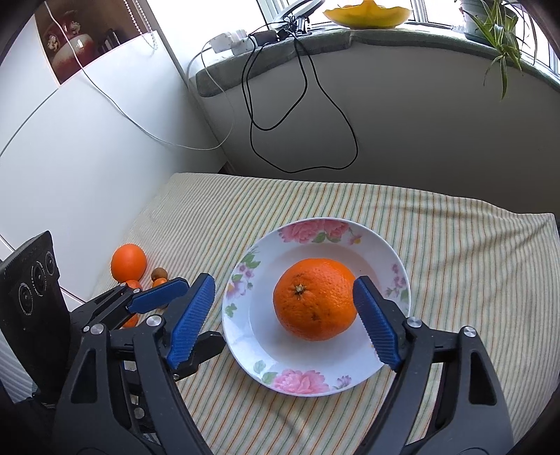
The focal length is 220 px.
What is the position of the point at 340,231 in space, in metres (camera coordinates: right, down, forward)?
(0.060, 0.010, 0.217)

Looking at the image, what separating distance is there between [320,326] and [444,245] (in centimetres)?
16.6

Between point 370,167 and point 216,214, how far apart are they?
0.366 meters

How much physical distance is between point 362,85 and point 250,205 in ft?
1.002

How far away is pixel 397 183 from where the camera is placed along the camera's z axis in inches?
18.53

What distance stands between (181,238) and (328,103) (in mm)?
382

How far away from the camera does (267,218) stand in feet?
0.970

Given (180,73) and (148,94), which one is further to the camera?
(180,73)

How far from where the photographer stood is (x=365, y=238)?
20.0 cm

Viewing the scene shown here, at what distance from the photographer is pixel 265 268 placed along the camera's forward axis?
0.228m

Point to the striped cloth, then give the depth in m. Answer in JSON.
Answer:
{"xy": [455, 245], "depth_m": 0.179}

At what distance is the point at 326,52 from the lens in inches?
11.79

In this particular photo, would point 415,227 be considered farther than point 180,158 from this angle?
No

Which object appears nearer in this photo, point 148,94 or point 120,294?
point 120,294

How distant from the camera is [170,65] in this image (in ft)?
1.359

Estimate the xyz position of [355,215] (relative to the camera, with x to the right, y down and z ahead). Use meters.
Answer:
(0.090, -0.008, 0.254)

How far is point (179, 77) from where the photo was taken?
0.454m

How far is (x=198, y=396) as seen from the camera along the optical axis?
0.164 m
